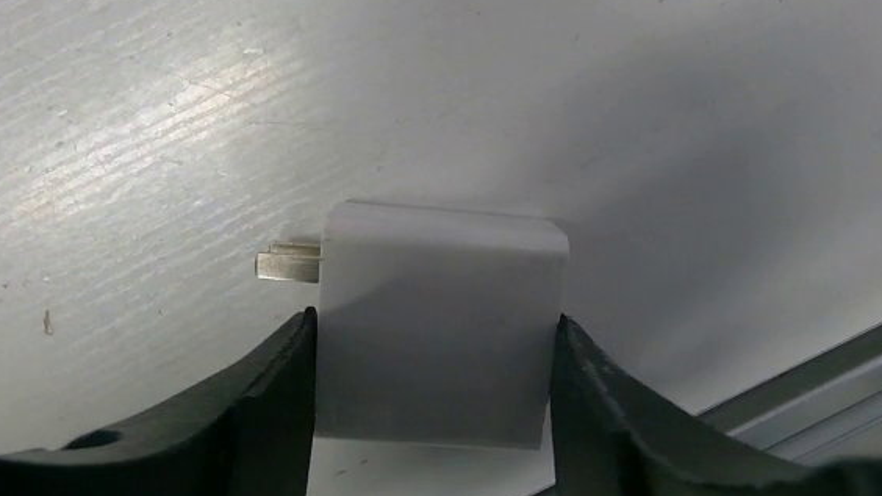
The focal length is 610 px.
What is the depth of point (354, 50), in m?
0.153
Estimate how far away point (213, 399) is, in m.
0.091
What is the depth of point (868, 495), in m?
0.033
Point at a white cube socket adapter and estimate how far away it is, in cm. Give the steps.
Location: (441, 307)
Endpoints: (427, 444), (447, 211)
Size in the image = √((447 − 427)² + (444 − 211)²) = 234 px
Real size ≈ 5.5 cm
Depth = focal length × real size / size in the image = 610 × 5.5 / 234 = 14.3 cm
